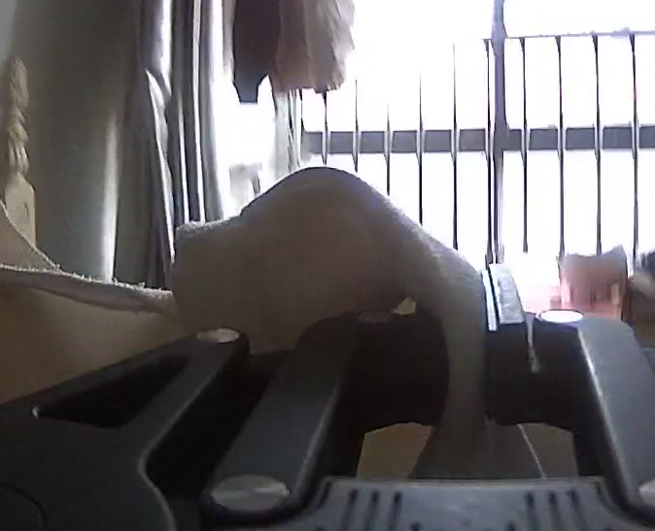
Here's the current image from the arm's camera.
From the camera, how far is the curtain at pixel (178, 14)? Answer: 1.97 metres
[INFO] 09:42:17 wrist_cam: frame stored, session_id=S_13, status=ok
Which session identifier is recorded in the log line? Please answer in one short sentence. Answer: The recorded session identifier is S_13.
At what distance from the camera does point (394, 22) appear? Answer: 2.43 metres
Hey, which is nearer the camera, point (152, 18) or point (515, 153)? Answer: Point (152, 18)
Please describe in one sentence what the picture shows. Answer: The picture shows a black gripper with a piece of soft, pale fabric between its fingers, in front of a bright window with vertical bars and a grey curtain to the left.
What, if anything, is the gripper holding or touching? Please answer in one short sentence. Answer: The gripper is holding a piece of soft, pale greyish-beige fabric.
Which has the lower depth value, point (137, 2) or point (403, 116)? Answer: Point (137, 2)
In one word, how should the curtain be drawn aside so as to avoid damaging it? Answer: Gently.
